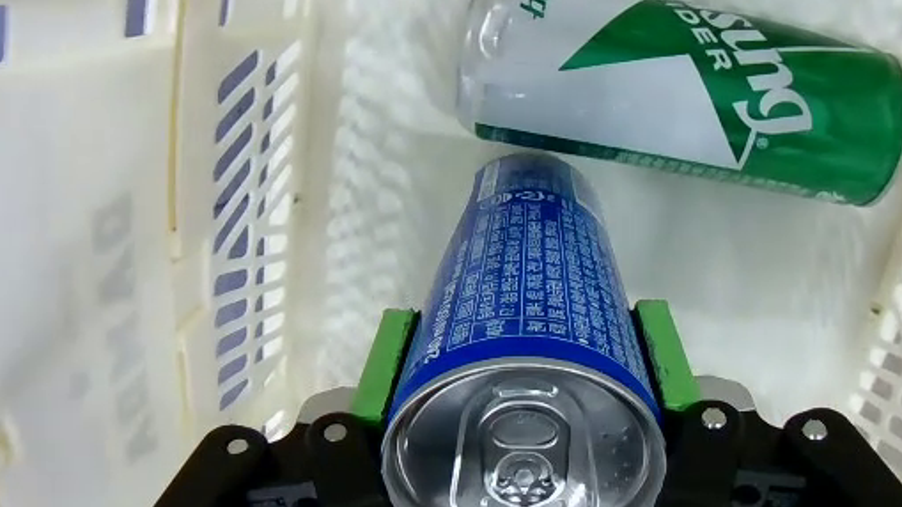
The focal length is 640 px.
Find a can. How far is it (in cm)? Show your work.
Pixel: (575, 68)
Edges: (664, 169), (693, 5)
Size in pixels = √((693 - 664)² + (169 - 5)²) = 167 px
Real size ≈ 4.8 cm
Distance from the camera = focal length · real size / size in pixels = 640 · 4.8 / 167 = 18.4 cm
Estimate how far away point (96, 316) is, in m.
0.12
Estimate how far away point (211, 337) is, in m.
0.18
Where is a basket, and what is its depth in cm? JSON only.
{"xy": [220, 165], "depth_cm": 16.8}
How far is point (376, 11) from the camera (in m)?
0.22
